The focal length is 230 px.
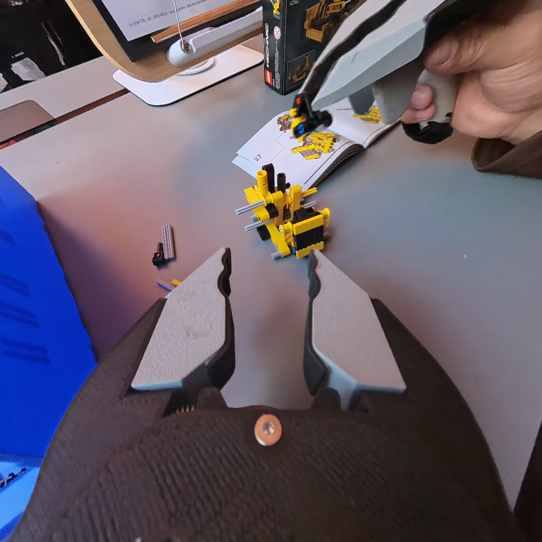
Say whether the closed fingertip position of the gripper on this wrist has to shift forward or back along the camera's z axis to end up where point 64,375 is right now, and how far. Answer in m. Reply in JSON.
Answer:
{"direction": "back", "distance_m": 0.034}

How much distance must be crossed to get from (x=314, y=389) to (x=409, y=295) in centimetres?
14.0

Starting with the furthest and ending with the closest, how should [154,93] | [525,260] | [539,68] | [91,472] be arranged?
[154,93] → [525,260] → [539,68] → [91,472]

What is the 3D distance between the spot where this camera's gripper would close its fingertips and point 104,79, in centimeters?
48.5

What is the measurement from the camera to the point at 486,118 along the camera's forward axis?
18.7cm

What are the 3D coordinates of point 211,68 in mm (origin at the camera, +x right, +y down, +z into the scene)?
(-100, -342, 384)

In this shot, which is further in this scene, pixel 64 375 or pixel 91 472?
pixel 64 375

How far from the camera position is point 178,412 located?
0.208 ft

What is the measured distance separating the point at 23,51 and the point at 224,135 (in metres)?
1.954

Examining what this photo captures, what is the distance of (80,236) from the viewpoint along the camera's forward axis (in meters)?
0.221

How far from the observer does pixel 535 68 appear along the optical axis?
5.89 inches

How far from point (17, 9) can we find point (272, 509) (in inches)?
82.53

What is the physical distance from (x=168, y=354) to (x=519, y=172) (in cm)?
33.3

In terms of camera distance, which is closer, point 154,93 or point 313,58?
point 313,58

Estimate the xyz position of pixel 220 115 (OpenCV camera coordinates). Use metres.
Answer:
(-0.071, -0.218, 0.318)

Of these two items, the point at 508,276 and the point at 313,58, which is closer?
the point at 508,276

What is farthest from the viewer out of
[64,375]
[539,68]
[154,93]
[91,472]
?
[154,93]

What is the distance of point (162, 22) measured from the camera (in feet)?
0.807

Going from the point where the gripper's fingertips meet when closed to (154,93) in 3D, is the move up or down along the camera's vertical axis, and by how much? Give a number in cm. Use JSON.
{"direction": "up", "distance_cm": 25.8}

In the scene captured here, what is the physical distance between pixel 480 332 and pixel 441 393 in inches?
5.71

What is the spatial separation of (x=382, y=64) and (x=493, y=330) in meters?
0.189

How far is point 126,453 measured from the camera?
4.6 cm

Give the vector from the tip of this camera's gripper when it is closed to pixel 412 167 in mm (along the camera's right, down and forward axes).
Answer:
(154, -97, 95)

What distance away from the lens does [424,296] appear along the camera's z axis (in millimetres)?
177

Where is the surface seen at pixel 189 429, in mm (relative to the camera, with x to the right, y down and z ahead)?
(-18, 35, 50)

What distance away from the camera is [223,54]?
0.408 metres

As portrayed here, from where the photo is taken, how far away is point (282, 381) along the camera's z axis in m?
0.153
